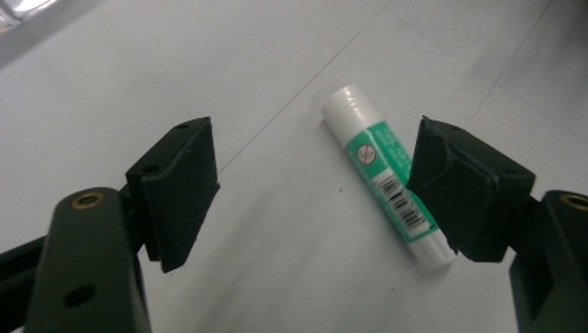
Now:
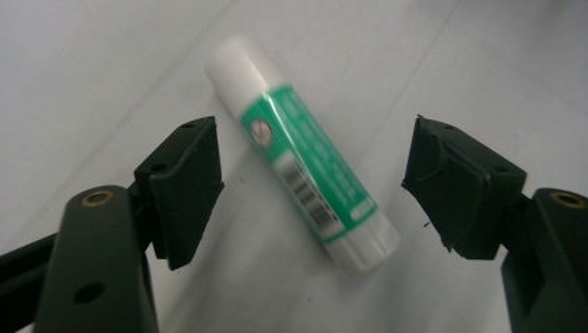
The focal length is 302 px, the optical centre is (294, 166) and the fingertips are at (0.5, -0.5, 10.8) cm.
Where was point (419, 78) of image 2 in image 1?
[475, 125]
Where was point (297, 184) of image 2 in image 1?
[393, 193]
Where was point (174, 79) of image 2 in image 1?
[290, 114]
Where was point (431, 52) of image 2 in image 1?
[485, 105]
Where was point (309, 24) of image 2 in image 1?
[390, 78]
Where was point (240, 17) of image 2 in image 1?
[339, 71]
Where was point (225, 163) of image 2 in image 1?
[326, 177]
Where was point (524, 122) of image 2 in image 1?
[565, 165]
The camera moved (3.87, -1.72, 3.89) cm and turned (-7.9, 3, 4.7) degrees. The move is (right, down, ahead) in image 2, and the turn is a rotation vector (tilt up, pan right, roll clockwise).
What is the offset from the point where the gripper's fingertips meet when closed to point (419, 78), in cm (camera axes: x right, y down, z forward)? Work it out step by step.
Match in image 1: (475, 125)
Lens distortion: small
Corrected for the turn = (475, 125) rotated by (7.9, -3, -4.7) degrees = (454, 69)
Disparity in x = 454 − 419 = 35 px
Pixels from centre = 454 − 294 = 160 px
Depth = (focal length × move right − pixels from centre × move ahead) ÷ disparity = (302 × 3.87 − 160 × 3.89) ÷ 35 = (1168.74 − 622.4) ÷ 35 = 546.34 ÷ 35 = 15.6 cm
Right of the camera = (x − centre x) × depth ÷ focal length = (419 − 294) × 15.6 ÷ 302 = 6.5 cm
Down from the camera = (y − centre y) × depth ÷ focal length = (78 − 166) × 15.6 ÷ 302 = -4.5 cm
From the fingertips = (right, down, depth) − fingertips = (6.5, -4.5, 15.6) − (0.5, -0.5, 10.8) = (6.0, -4.0, 4.8) cm
Between the fingers? no
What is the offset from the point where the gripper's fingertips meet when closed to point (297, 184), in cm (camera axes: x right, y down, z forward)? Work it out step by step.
Match in image 1: (393, 193)
Lens distortion: small
Corrected for the turn = (393, 193) rotated by (7.9, -3, -4.7) degrees = (376, 144)
Disparity in x = 376 − 297 = 79 px
Pixels from centre = 376 − 294 = 82 px
Depth = (focal length × move right − pixels from centre × move ahead) ÷ disparity = (302 × 3.87 − 82 × 3.89) ÷ 79 = (1168.74 − 318.98) ÷ 79 = 849.76 ÷ 79 = 10.8 cm
Right of the camera = (x − centre x) × depth ÷ focal length = (297 − 294) × 10.8 ÷ 302 = 0.1 cm
Down from the camera = (y − centre y) × depth ÷ focal length = (184 − 166) × 10.8 ÷ 302 = 0.6 cm
From the fingertips = (right, down, depth) − fingertips = (0.1, 0.6, 10.8) − (0.5, -0.5, 10.8) = (-0.4, 1.1, 0.0) cm
Between the fingers? maybe
